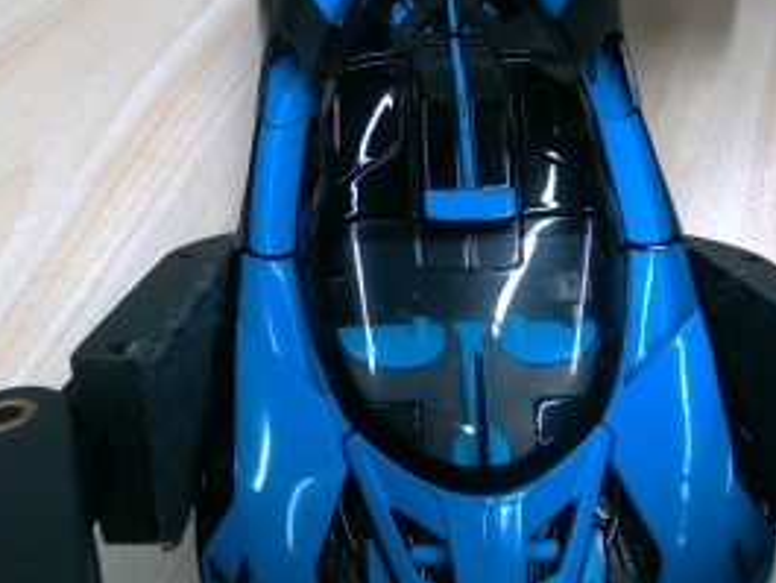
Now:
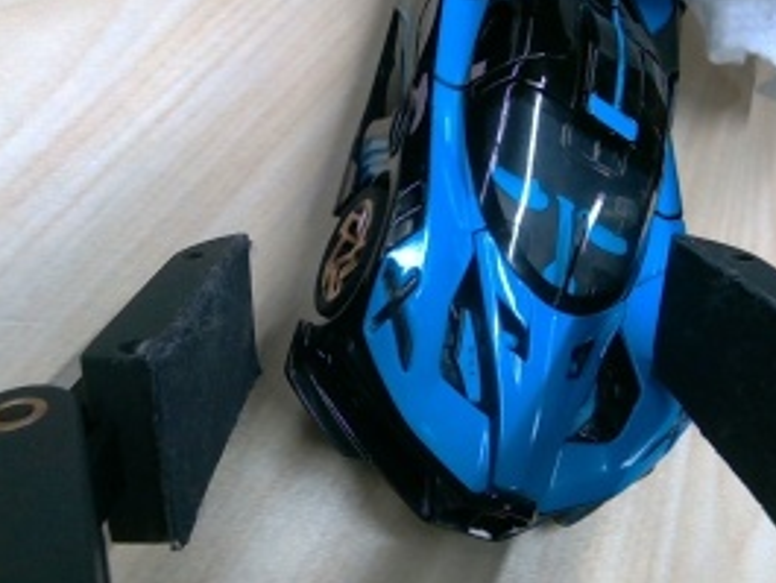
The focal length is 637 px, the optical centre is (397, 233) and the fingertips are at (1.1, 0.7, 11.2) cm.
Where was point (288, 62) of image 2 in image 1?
[217, 199]
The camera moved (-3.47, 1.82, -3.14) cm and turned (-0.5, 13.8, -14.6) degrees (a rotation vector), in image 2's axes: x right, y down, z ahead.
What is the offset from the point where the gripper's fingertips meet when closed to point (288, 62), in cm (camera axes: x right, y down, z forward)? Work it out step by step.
In image 1: (217, 199)
Lens distortion: small
With the camera's turn undone = (217, 199) rotated by (0.5, -13.8, 14.6) degrees = (54, 120)
Disparity in x = 54 - 288 = -234 px
Pixels from centre = 54 - 397 = -343 px
Depth = (focal length × move right - pixels from centre × move ahead) / disparity = (637 × (-3.47) - (-343) × (-3.14)) / (-234) = (-2210.39 - 1077.02) / (-234) = -3287.41 / (-234) = 14.0 cm
Right of the camera = (x - centre x) × depth / focal length = (288 - 397) × 14.0 / 637 = -2.4 cm
Down from the camera = (y - centre y) × depth / focal length = (62 - 233) × 14.0 / 637 = -3.8 cm
Offset = (right, down, depth) - fingertips = (-2.4, -3.8, 14.0) - (1.1, 0.7, 11.2) = (-3.5, -4.5, 2.8) cm
Between the fingers? no
